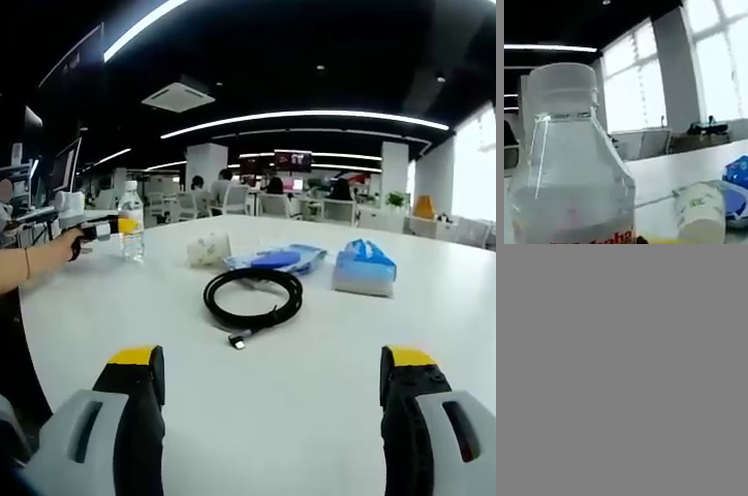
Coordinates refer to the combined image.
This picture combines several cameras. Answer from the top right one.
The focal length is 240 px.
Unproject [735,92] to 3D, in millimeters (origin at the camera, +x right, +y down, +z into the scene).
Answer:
(1290, -339, 2566)

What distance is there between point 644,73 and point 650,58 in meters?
0.286

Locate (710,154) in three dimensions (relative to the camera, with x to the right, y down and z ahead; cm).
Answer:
(45.1, 16.4, 120.2)

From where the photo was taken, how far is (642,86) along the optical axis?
3991mm

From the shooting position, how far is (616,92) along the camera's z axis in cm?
464.4

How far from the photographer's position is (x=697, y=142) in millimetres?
2615

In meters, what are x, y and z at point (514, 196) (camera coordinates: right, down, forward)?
(-0.044, 0.031, 0.085)

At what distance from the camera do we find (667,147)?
2.897 m

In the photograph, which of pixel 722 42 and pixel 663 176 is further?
pixel 722 42

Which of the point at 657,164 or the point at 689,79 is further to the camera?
the point at 689,79

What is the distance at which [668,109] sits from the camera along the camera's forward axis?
3.453m

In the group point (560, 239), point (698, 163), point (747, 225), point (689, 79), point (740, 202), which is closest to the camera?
point (560, 239)

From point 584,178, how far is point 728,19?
2995 millimetres

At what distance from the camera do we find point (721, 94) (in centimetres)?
274.3

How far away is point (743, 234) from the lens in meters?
0.286

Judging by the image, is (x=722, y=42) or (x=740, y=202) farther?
(x=722, y=42)

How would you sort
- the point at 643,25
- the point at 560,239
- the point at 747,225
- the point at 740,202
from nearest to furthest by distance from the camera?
the point at 560,239, the point at 747,225, the point at 740,202, the point at 643,25

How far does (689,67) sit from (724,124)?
0.930m

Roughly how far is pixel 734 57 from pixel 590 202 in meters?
2.870

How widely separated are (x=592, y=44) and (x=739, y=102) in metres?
3.279

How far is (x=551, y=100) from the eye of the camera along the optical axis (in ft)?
0.306

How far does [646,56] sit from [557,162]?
394.1cm

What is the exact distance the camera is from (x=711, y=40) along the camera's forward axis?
278.5cm
